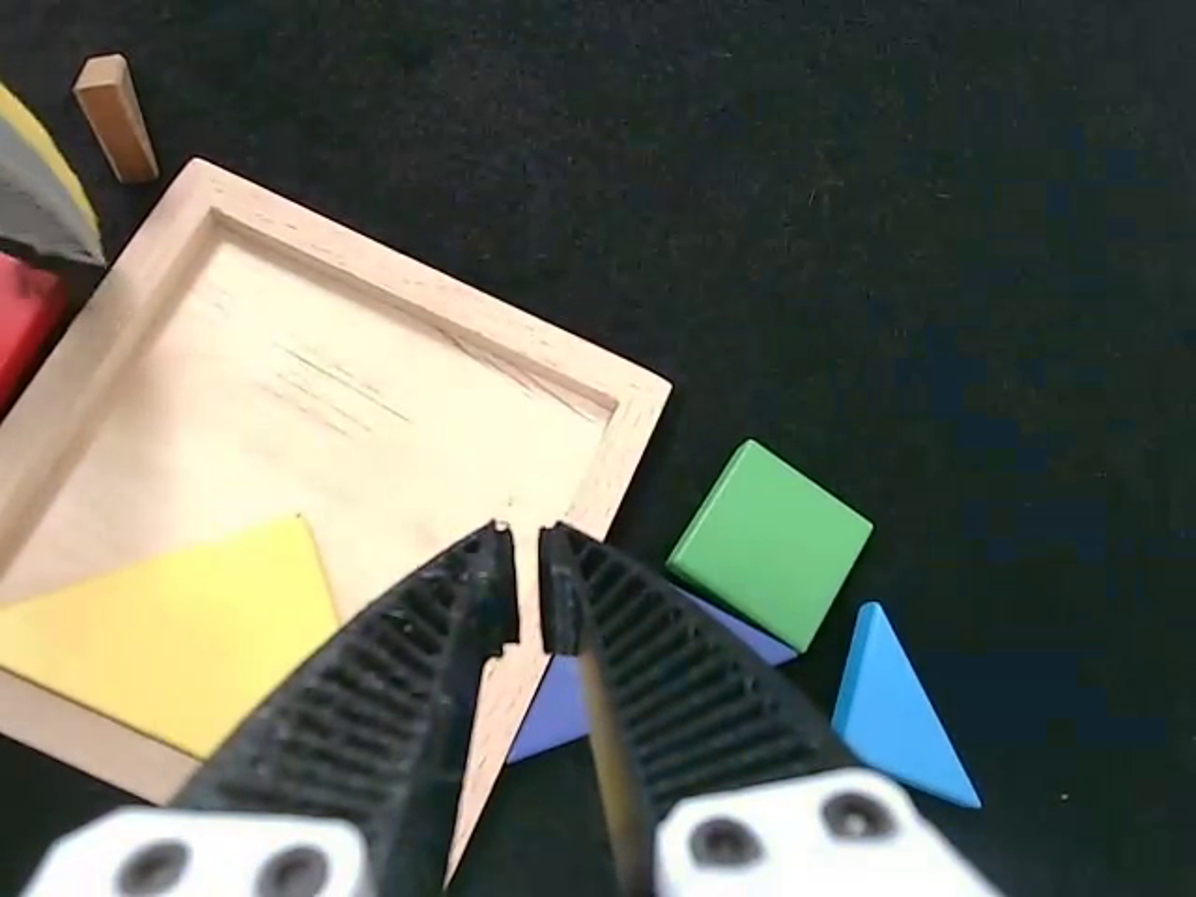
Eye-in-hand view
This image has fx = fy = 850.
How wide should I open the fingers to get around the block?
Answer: Around 11 mm.
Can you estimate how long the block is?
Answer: Around 29 mm.
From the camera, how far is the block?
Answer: Around 177 mm.
